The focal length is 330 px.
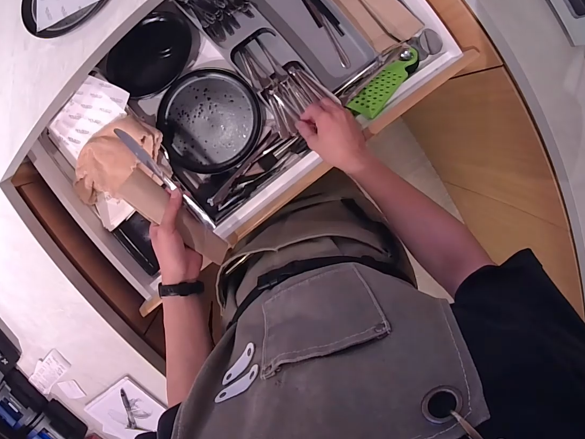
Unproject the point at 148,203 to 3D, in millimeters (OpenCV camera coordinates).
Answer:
(-216, -25, 461)

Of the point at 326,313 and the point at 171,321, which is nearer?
the point at 326,313

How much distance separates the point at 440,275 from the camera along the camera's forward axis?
0.391 meters

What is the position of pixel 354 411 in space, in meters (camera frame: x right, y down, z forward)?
(0.043, 0.126, 0.188)

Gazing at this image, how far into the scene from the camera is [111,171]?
2.067ft

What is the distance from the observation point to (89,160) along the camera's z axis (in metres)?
0.597

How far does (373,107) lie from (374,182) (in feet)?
0.632

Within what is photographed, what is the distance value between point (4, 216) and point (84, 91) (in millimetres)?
316

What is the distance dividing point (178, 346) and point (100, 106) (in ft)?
1.723

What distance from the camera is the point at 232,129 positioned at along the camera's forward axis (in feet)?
2.107

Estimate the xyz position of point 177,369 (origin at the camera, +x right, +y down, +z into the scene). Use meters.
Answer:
(-0.162, 0.213, 0.413)

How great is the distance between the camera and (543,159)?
57.4 centimetres

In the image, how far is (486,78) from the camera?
0.583 meters

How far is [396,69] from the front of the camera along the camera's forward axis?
1.969 feet

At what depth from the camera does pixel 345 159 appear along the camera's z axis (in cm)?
51.0

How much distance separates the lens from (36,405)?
54.1cm

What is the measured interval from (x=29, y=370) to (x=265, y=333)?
2.346ft

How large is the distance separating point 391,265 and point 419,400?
259 mm

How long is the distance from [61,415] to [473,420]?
0.907 metres
